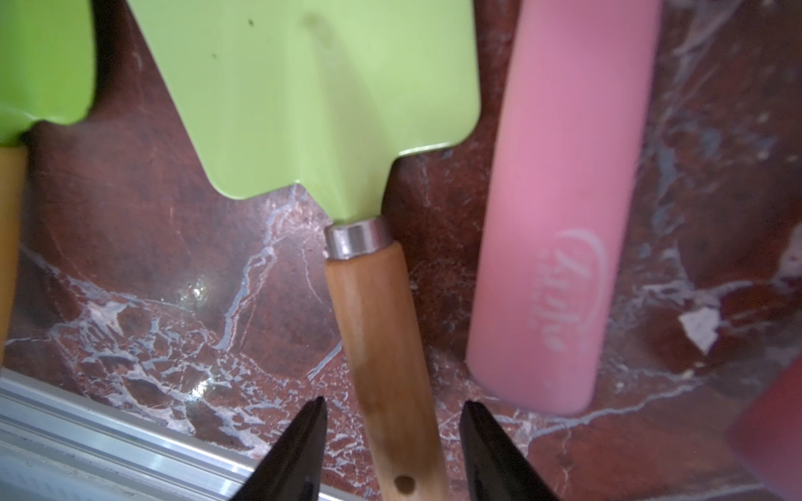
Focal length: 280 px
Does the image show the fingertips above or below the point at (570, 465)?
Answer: The fingertips appear above the point at (570, 465) in the image.
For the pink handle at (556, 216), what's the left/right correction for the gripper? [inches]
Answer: Roughly 1.1 in right.
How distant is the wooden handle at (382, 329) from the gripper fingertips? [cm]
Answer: The fingertips are 3.8 cm from the wooden handle at (382, 329).
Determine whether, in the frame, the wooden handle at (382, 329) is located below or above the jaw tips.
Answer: In the frame, the wooden handle at (382, 329) is above the jaw tips.
